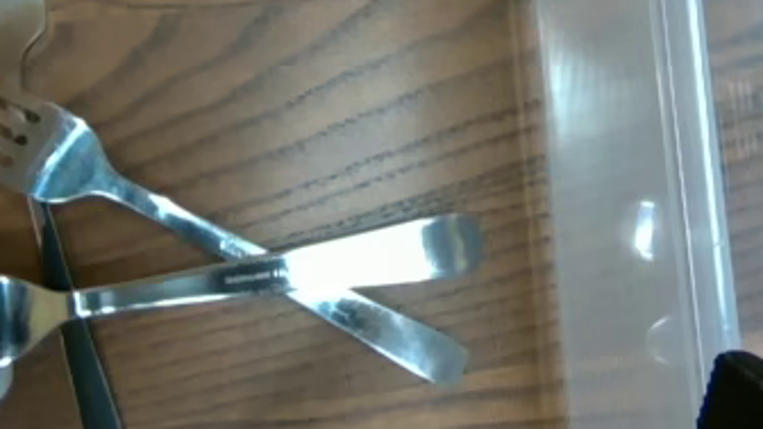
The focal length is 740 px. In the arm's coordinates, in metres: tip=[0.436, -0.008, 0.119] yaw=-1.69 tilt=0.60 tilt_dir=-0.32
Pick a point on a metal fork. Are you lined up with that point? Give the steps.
Metal fork: at (14, 135)
Spot straight below the gripper: (287, 282)
Error right in the picture ≈ -0.078 m
Error up in the picture ≈ 0.041 m
Picture right, in the arm's axes = (cos(yaw), sin(yaw)) = (cos(-1.69), sin(-1.69)) = (-0.119, -0.993)
Picture up, in the arm's axes = (-sin(yaw), cos(yaw)) = (0.993, -0.119)
Move = error right * picture right + error up * picture up = -0.078 * (-0.119, -0.993) + 0.041 * (0.993, -0.119) = (0.050, 0.073) m
Goal = tip + move = (0.436, -0.008) + (0.050, 0.073) = (0.486, 0.065) m
Length of the move = sqrt(0.050^2 + 0.073^2) = 0.088 m
Lined up (within 0.02 m)? 0.088 >= 0.02, so no
